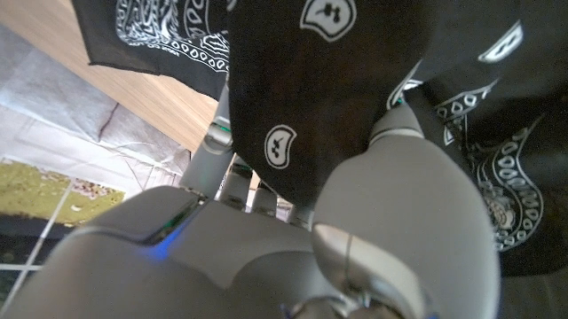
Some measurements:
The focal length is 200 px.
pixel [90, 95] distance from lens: 16.2 in
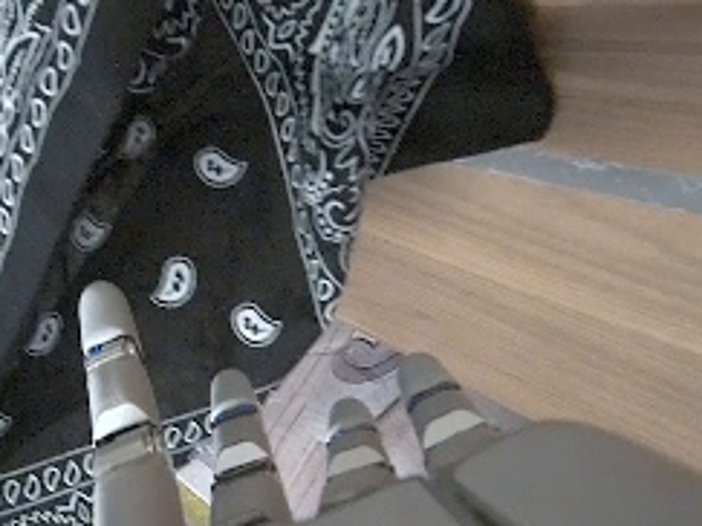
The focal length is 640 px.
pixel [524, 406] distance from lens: 20.5 in
